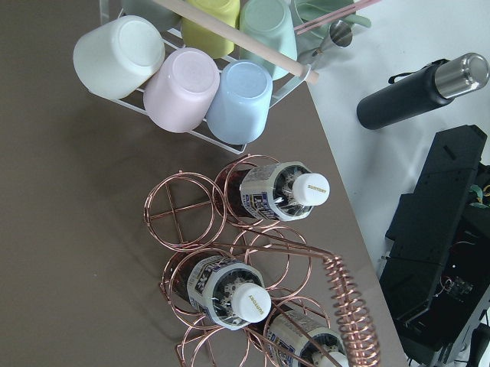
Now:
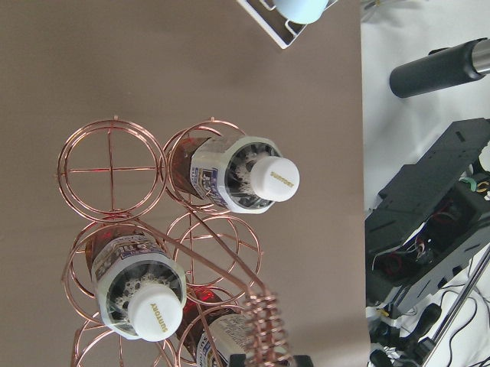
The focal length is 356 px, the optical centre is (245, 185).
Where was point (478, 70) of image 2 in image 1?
[445, 96]
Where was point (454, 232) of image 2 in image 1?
[477, 258]
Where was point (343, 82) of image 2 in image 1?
[310, 157]
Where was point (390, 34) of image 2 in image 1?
[342, 69]
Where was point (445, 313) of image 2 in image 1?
out of view
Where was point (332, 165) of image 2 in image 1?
[328, 247]
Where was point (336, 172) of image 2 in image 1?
[335, 252]
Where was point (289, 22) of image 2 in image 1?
hidden
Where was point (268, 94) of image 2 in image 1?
hidden
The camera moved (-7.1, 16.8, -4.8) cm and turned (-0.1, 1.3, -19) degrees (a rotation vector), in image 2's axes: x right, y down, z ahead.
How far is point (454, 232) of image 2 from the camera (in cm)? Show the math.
Same point in image 1: (477, 258)
Lens distortion: small
With the camera's turn undone = (477, 258) rotated by (0.1, -1.3, 19) degrees = (430, 326)
Disparity in y = 326 - 232 = 94 px
Pixels from centre = 326 - 185 = 141 px
Depth = (focal length * move down - pixels from centre * move ahead) / disparity = (356 * 16.8 - 141 * (-4.8)) / 94 = (5980.8 - (-676.8)) / 94 = 6657.6 / 94 = 70.8 cm
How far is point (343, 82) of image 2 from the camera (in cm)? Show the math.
Same point in image 1: (310, 157)
Lens distortion: small
With the camera's turn undone = (310, 157) rotated by (0.1, -1.3, 19) degrees = (307, 178)
Disparity in y = 178 - 82 = 96 px
Pixels from centre = 178 - 185 = -7 px
Depth = (focal length * move down - pixels from centre * move ahead) / disparity = (356 * 16.8 - (-7) * (-4.8)) / 96 = (5980.8 - 33.6) / 96 = 5947.2 / 96 = 61.9 cm
